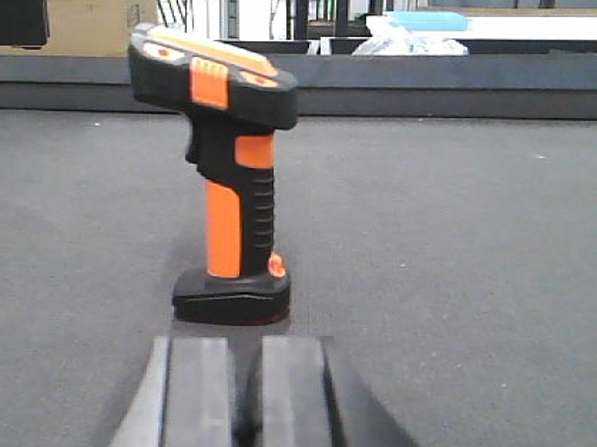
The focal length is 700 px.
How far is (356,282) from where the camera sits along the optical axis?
519 millimetres

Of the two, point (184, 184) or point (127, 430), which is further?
point (184, 184)

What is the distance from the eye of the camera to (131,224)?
2.013 ft

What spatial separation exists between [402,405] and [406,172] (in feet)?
1.316

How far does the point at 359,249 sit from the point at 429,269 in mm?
60

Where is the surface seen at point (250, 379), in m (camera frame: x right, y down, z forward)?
(-0.007, 0.023, 0.103)

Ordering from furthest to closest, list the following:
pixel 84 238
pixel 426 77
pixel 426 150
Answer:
1. pixel 426 77
2. pixel 426 150
3. pixel 84 238

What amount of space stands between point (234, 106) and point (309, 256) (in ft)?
0.635

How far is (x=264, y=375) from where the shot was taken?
3.96 inches

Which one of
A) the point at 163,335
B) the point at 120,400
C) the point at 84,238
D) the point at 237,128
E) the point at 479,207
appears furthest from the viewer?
the point at 479,207

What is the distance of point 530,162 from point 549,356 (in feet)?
1.295

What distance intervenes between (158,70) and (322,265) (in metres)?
0.218

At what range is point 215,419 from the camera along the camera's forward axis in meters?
0.093

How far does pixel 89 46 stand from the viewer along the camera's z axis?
995 millimetres

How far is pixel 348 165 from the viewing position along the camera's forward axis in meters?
0.772

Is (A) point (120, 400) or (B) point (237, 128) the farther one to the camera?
(B) point (237, 128)

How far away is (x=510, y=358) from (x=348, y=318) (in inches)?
3.98

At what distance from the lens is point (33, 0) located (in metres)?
0.968

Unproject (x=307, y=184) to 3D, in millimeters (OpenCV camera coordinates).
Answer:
(9, -40, 718)

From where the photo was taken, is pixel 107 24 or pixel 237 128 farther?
pixel 107 24

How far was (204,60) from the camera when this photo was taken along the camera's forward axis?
39.6 cm

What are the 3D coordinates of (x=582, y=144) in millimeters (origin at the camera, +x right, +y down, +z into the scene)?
(328, -93, 850)

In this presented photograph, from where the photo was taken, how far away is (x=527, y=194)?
0.699 metres
